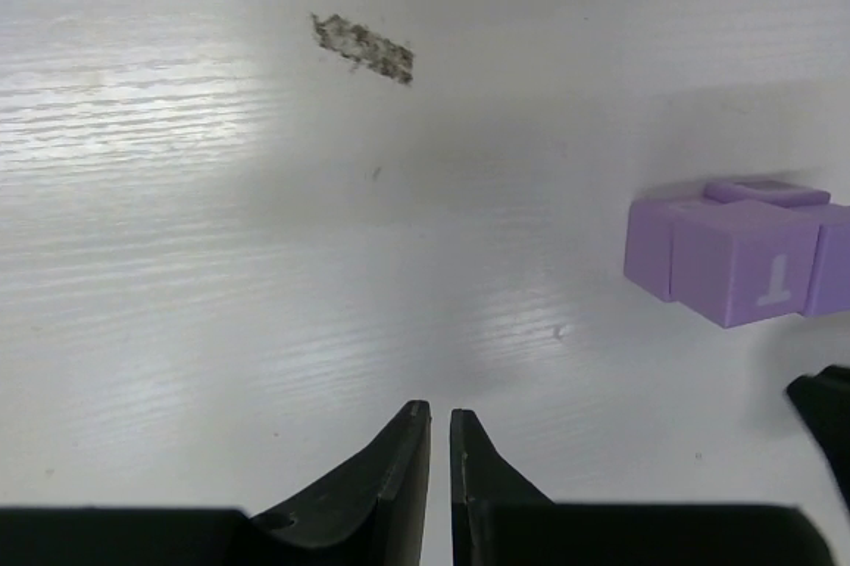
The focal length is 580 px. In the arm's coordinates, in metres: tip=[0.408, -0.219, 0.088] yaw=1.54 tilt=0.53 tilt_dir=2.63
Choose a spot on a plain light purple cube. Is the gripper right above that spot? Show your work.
Plain light purple cube: at (743, 255)
Going straight down, the gripper lands at: (393, 322)
Offset right in the image ≈ 0.092 m
Offset up in the image ≈ 0.036 m
Image right, in the arm's axes = (cos(yaw), sin(yaw)) = (cos(1.54), sin(1.54)) = (0.031, 1.000)
Image up, in the arm's axes = (-sin(yaw), cos(yaw)) = (-1.000, 0.031)
Move = offset right × image right + offset up × image up = 0.092 × (0.031, 1.000) + 0.036 × (-1.000, 0.031) = (-0.033, 0.093) m
Goal = tip + move = (0.408, -0.219) + (-0.033, 0.093) = (0.375, -0.126) m
Length of the move = √((-0.033)² + 0.093²) = 0.099 m
Lined up (within 0.02 m)? 0.099 ≥ 0.02, so no
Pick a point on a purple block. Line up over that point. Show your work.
Purple block: at (778, 193)
Going straight down, the gripper lands at: (393, 322)
Offset right in the image ≈ 0.128 m
Offset up in the image ≈ 0.047 m
Image right, in the arm's axes = (cos(yaw), sin(yaw)) = (cos(1.54), sin(1.54)) = (0.031, 1.000)
Image up, in the arm's axes = (-sin(yaw), cos(yaw)) = (-1.000, 0.031)
Move = offset right × image right + offset up × image up = 0.128 × (0.031, 1.000) + 0.047 × (-1.000, 0.031) = (-0.043, 0.129) m
Goal = tip + move = (0.408, -0.219) + (-0.043, 0.129) = (0.365, -0.090) m
Length of the move = √((-0.043)² + 0.129²) = 0.136 m
Lined up before moving (within 0.02 m)? 0.136 ≥ 0.02, so no
